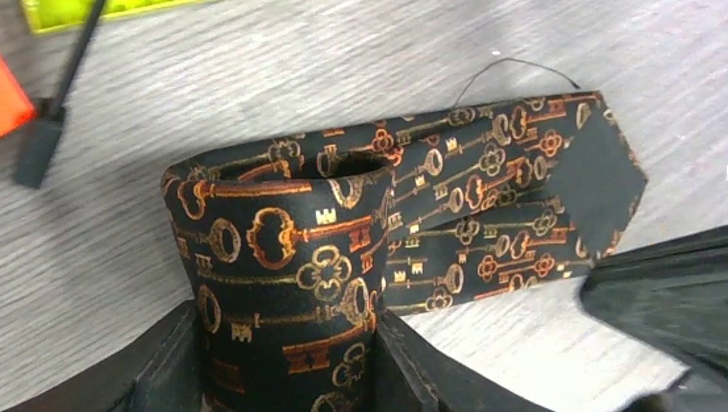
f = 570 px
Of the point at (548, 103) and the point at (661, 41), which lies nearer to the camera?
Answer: the point at (548, 103)
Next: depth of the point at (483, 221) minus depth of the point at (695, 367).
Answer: around 0.060m
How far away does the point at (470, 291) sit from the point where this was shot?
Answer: around 0.229m
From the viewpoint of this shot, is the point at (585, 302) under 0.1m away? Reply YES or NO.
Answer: NO
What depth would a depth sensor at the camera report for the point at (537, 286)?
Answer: around 0.263m
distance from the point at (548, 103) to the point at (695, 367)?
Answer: around 0.114m
